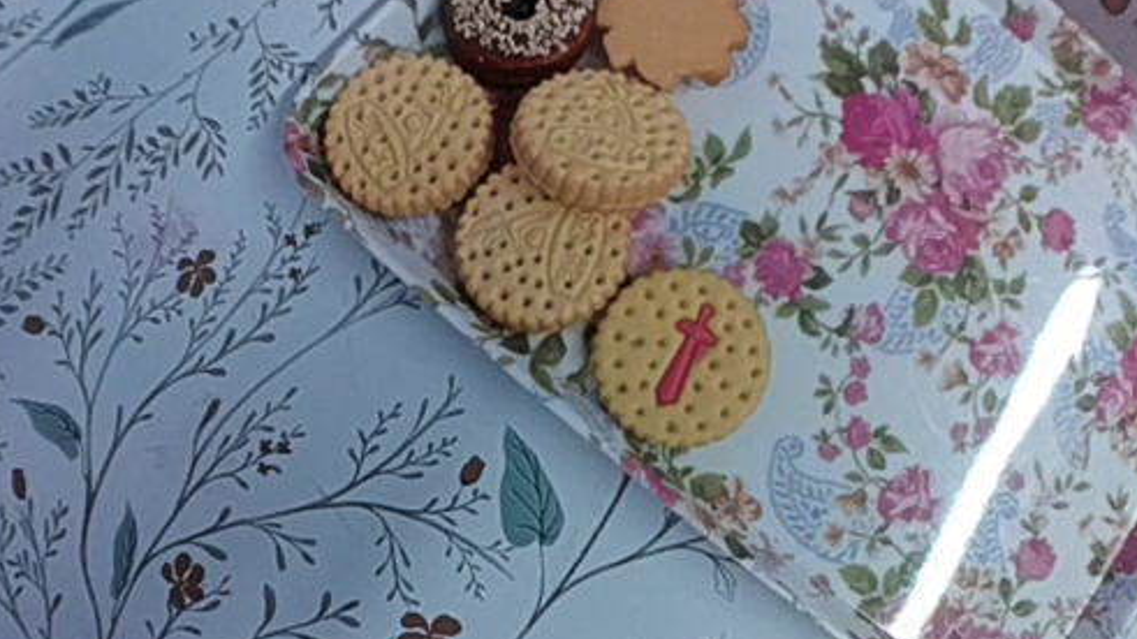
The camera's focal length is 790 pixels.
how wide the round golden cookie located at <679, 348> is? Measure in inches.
1.9
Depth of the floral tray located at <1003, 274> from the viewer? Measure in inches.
9.2
